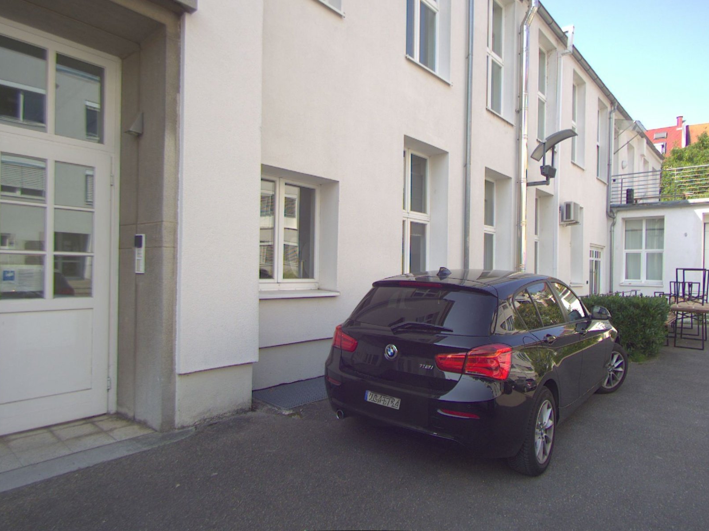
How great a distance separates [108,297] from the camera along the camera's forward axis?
4116mm

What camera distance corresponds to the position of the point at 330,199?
237 inches

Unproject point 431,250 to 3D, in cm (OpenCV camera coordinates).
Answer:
(144, -27, 811)

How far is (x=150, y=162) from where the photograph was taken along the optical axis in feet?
12.3

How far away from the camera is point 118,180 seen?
412 centimetres

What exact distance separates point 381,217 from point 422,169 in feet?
6.64

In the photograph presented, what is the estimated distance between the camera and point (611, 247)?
1625cm

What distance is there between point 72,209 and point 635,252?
18029mm

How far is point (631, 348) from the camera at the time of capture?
24.1ft

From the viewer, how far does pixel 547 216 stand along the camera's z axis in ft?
39.5

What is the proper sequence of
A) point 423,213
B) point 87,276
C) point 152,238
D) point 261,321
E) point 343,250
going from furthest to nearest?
point 423,213 > point 343,250 > point 261,321 > point 87,276 > point 152,238

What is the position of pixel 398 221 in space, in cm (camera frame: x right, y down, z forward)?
(70, -68, 700)

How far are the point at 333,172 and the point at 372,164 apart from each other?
2.93 ft

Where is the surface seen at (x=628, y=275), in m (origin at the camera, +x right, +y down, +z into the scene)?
(10.46, 0.35, 16.47)

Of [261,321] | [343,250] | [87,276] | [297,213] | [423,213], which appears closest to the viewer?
[87,276]

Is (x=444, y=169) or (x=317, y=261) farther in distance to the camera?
(x=444, y=169)

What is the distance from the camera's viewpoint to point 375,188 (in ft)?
21.3

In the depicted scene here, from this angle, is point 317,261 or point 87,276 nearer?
point 87,276

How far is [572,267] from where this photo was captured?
1421cm

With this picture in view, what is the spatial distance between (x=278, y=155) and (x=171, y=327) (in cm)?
239

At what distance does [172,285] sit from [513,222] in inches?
328

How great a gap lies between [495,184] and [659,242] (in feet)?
29.6

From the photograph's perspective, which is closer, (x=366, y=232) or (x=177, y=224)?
(x=177, y=224)
